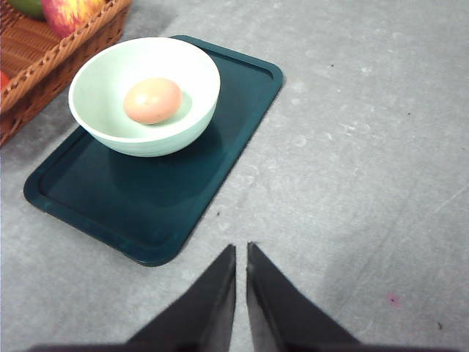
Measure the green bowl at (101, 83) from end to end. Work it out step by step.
Physical span ≈ 12.6 cm
Edges: (69, 97), (217, 97)
Span in pixels = 217 − 69 = 148 px
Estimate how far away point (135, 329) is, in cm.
25.0
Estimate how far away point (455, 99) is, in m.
0.38
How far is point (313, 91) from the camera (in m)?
0.38
